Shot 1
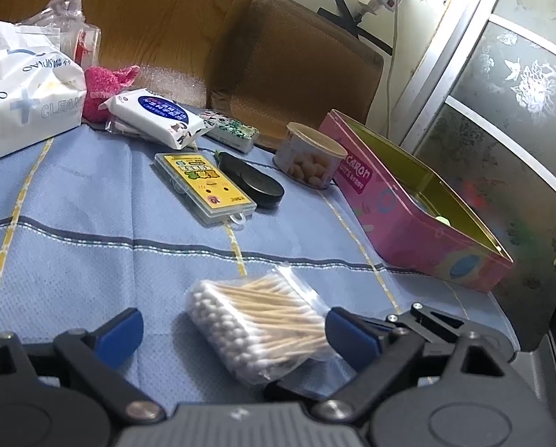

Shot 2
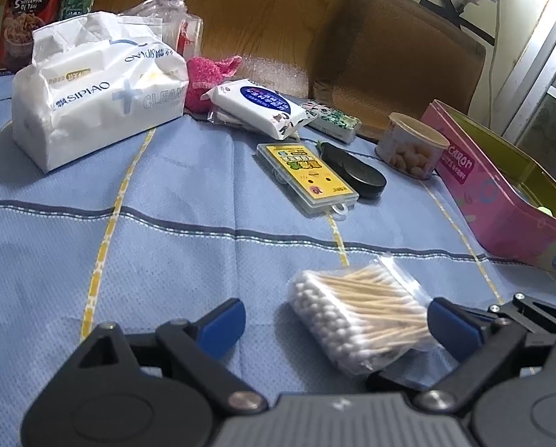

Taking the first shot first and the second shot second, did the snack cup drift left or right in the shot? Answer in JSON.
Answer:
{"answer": "right"}
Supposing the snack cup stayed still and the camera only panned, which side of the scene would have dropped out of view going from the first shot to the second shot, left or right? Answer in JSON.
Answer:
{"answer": "right"}
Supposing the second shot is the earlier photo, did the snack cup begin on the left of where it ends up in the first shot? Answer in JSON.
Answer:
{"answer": "no"}
